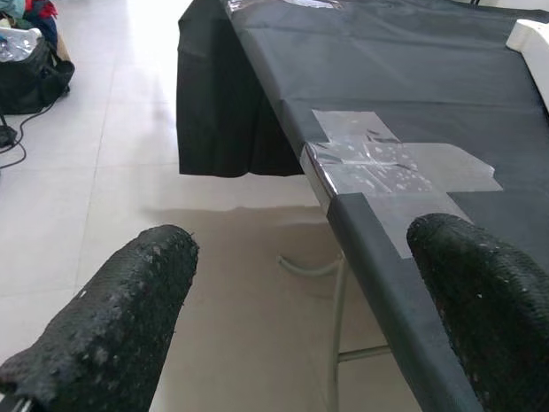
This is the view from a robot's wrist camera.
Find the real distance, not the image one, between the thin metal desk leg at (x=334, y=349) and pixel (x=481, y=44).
Approximately 59.3 cm.

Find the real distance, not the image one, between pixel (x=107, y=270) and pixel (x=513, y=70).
Approximately 52.7 cm.

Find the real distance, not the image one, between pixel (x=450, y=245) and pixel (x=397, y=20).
Approximately 57.3 cm.

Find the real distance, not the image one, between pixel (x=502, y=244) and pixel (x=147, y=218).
Approximately 115.0 cm.

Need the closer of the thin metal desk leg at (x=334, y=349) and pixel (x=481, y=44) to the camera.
Pixel (x=481, y=44).

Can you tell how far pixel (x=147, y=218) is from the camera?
Approximately 113.5 cm.

